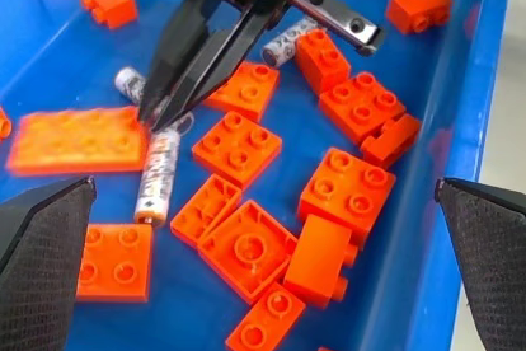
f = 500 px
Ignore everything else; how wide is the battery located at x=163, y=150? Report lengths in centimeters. Somewhere near 1.4 cm.
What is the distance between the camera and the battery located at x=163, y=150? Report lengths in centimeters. Approximately 22.6 cm.
